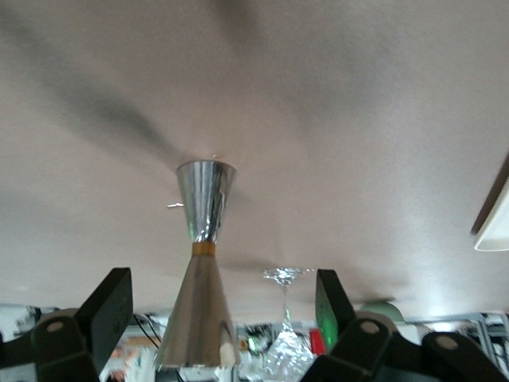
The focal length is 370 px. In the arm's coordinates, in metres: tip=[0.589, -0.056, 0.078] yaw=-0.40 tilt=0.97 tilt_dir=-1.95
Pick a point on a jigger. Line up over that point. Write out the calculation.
Jigger: at (203, 275)
Going straight down, the gripper lands at: (221, 134)
Gap right in the image ≈ -0.014 m
Gap up in the image ≈ -0.042 m
Image right, in the arm's axes = (cos(yaw), sin(yaw)) = (cos(-0.40), sin(-0.40)) = (0.921, -0.389)
Image up, in the arm's axes = (-sin(yaw), cos(yaw)) = (0.389, 0.921)
Move = gap right × image right + gap up × image up = -0.014 × (0.921, -0.389) + (-0.042) × (0.389, 0.921) = (-0.029, -0.033) m
New position = tip + move = (0.589, -0.056) + (-0.029, -0.033) = (0.560, -0.089) m
Length of the move = √((-0.029)² + (-0.033)²) = 0.044 m
Lined up before moving (within 0.02 m)? 0.044 ≥ 0.02, so no
